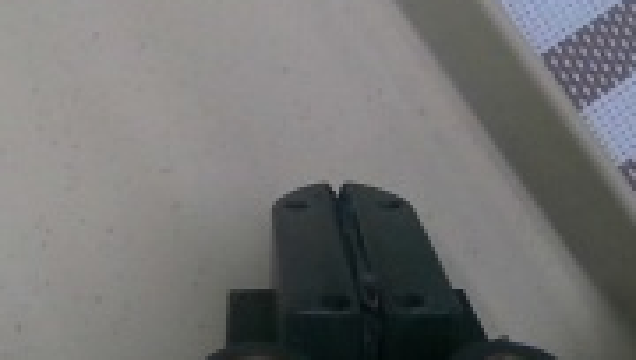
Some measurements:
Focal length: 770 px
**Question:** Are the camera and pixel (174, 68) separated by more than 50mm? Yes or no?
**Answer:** yes

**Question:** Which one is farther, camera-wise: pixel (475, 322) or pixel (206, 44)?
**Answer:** Comparing pixel (206, 44) and pixel (475, 322), the more distant object is pixel (206, 44).

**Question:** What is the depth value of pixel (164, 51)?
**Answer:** From the viewpoint of this photo, pixel (164, 51) is 122mm away.

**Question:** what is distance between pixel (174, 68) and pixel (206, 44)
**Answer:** distance from pixel (174, 68) to pixel (206, 44) is roughly 7mm

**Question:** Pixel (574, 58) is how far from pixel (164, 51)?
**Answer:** Measured point to point, pixel (164, 51) and pixel (574, 58) are 70mm apart.

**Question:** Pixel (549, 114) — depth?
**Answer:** From the lens, pixel (549, 114) is about 119mm away.

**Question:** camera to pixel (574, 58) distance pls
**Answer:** Pixel (574, 58) sits 137mm from the camera.

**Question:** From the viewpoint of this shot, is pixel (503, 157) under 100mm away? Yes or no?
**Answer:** no

